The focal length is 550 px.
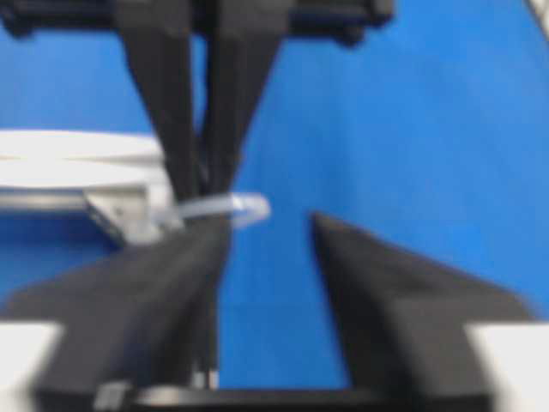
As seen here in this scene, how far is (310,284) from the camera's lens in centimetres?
26.7

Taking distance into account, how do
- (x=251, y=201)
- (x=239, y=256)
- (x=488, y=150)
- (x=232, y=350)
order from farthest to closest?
(x=488, y=150), (x=239, y=256), (x=232, y=350), (x=251, y=201)

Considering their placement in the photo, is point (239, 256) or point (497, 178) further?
point (497, 178)

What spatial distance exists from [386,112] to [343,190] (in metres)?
0.07

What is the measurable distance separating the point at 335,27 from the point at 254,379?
0.15m

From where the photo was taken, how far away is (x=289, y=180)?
0.30 meters

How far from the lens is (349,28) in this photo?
20.8 centimetres

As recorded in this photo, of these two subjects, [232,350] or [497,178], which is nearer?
[232,350]

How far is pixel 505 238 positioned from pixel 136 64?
0.22m

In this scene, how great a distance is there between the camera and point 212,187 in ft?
0.65

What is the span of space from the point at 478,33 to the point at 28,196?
0.34m

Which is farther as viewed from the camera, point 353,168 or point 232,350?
point 353,168

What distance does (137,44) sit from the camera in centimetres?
16.6

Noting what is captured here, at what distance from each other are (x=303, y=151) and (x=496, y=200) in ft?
0.38

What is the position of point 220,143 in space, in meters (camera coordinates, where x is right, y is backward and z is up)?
(-0.015, -0.187, 0.020)

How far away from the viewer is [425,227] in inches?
11.68

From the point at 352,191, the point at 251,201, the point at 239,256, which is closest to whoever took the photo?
the point at 251,201

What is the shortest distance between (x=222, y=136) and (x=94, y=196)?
0.315 ft

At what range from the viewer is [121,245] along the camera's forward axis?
259 mm

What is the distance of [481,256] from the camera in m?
0.29

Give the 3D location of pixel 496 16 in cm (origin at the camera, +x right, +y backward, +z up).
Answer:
(18.2, -42.7, 14.6)

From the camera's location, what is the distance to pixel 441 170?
32.3cm

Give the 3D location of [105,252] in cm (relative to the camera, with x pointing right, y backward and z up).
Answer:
(-7.7, -26.3, -2.4)
